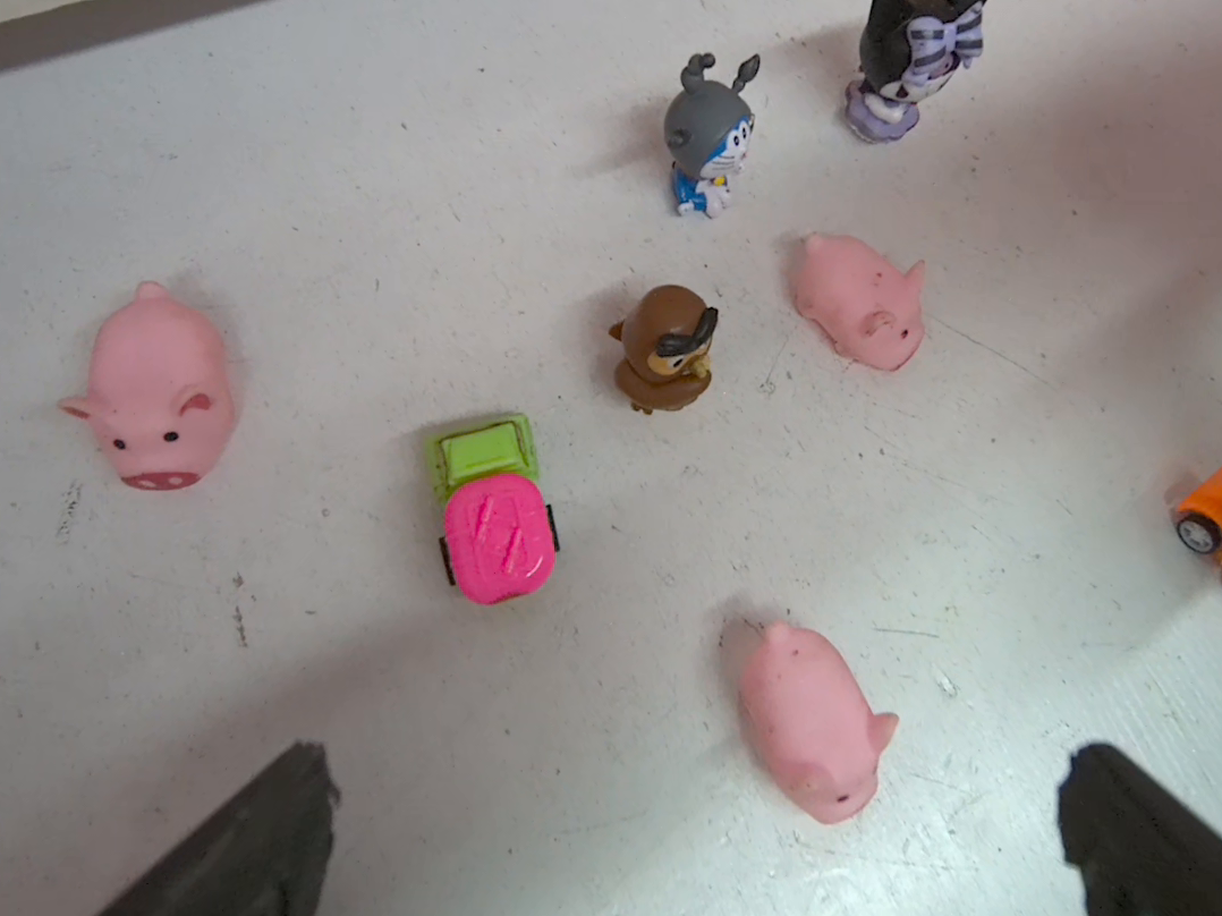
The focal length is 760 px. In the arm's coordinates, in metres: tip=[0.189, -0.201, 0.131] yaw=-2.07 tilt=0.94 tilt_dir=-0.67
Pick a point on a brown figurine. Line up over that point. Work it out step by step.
Brown figurine: at (663, 371)
Where the gripper would land: (595, 773)
Gap right in the picture ~ 0.010 m
Gap up in the picture ~ 0.094 m
Picture right, in the arm's axes = (cos(yaw), sin(yaw)) = (cos(-2.07), sin(-2.07)) = (-0.479, -0.878)
Picture up, in the arm's axes = (-sin(yaw), cos(yaw)) = (0.878, -0.479)
Move = gap right * picture right + gap up * picture up = 0.010 * (-0.479, -0.878) + 0.094 * (0.878, -0.479) = (0.078, -0.054) m
Target = tip + move = (0.189, -0.201) + (0.078, -0.054) = (0.267, -0.255) m
Length of the move = sqrt(0.078**2 + (-0.054)**2) = 0.095 m
Already lined up (within 0.02 m)? 0.095 >= 0.02, so no
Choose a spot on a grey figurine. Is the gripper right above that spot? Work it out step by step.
Grey figurine: at (709, 116)
Where the gripper would land: (595, 773)
Gap right in the picture ~ 0.022 m
Gap up in the picture ~ 0.174 m
Picture right, in the arm's axes = (cos(yaw), sin(yaw)) = (cos(-2.07), sin(-2.07)) = (-0.479, -0.878)
Picture up, in the arm's axes = (-sin(yaw), cos(yaw)) = (0.878, -0.479)
Move = gap right * picture right + gap up * picture up = 0.022 * (-0.479, -0.878) + 0.174 * (0.878, -0.479) = (0.142, -0.103) m
Target = tip + move = (0.189, -0.201) + (0.142, -0.103) = (0.331, -0.304) m
Length of the move = sqrt(0.142**2 + (-0.103)**2) = 0.175 m
Lined up (within 0.02 m)? 0.175 >= 0.02, so no
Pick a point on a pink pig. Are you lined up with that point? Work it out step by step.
Pink pig: at (157, 409)
Where the gripper would land: (595, 773)
Gap right in the picture ~ -0.117 m
Gap up in the picture ~ 0.079 m
Picture right, in the arm's axes = (cos(yaw), sin(yaw)) = (cos(-2.07), sin(-2.07)) = (-0.479, -0.878)
Picture up, in the arm's axes = (-sin(yaw), cos(yaw)) = (0.878, -0.479)
Move = gap right * picture right + gap up * picture up = -0.117 * (-0.479, -0.878) + 0.079 * (0.878, -0.479) = (0.125, 0.065) m
Target = tip + move = (0.189, -0.201) + (0.125, 0.065) = (0.314, -0.136) m
Length of the move = sqrt(0.125**2 + 0.065**2) = 0.141 m
Lined up (within 0.02 m)? 0.141 >= 0.02, so no
